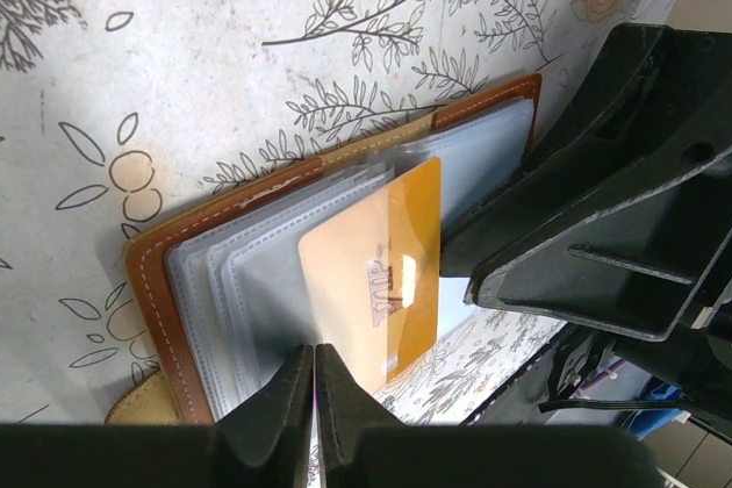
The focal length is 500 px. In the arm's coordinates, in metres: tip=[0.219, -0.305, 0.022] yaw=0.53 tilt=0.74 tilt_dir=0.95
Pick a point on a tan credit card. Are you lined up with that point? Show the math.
Tan credit card: at (367, 252)
Going straight down, the gripper lands at: (284, 323)
Error right in the picture ≈ 0.022 m
Error up in the picture ≈ 0.024 m
Picture right, in the arm's axes = (cos(yaw), sin(yaw)) = (cos(0.53), sin(0.53)) = (0.863, 0.506)
Picture up, in the arm's axes = (-sin(yaw), cos(yaw)) = (-0.506, 0.863)
Move = error right × picture right + error up × picture up = 0.022 × (0.863, 0.506) + 0.024 × (-0.506, 0.863) = (0.007, 0.032) m
Target = tip + move = (0.219, -0.305) + (0.007, 0.032) = (0.226, -0.273) m
Distance to move = √(0.007² + 0.032²) = 0.033 m
Lined up (within 0.02 m)? 0.033 ≥ 0.02, so no
